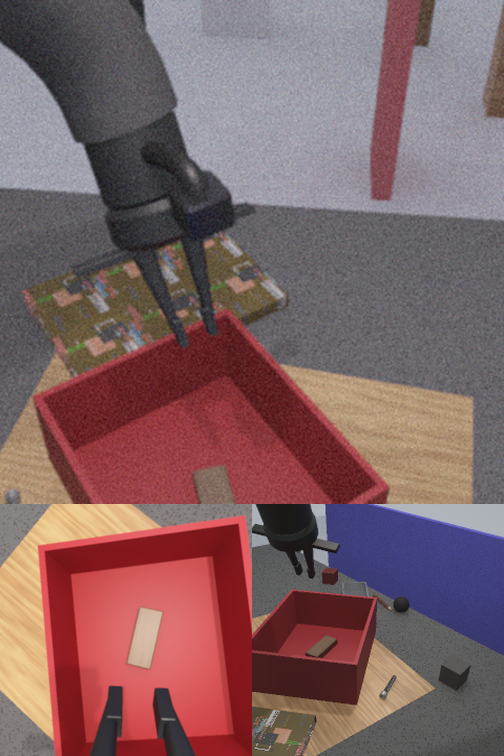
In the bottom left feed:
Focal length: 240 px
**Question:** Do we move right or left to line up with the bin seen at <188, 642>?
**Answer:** right

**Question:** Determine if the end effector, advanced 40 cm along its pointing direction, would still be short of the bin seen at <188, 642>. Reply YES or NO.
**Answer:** NO

